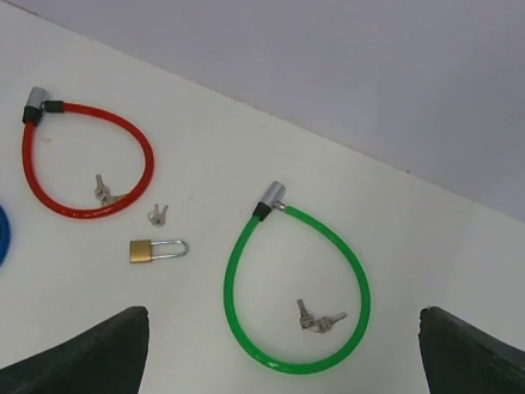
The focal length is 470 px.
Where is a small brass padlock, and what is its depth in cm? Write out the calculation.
Position in the image: (140, 252)
Edge pixels: (129, 251), (188, 251)
Apparent size = 188 − 129 = 59 px
Real size ≈ 7.4 cm
Distance from the camera = focal length × real size / apparent size = 470 × 7.4 / 59 = 58.9 cm
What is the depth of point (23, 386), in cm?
8.2
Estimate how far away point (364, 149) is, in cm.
69.8
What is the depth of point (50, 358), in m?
0.098
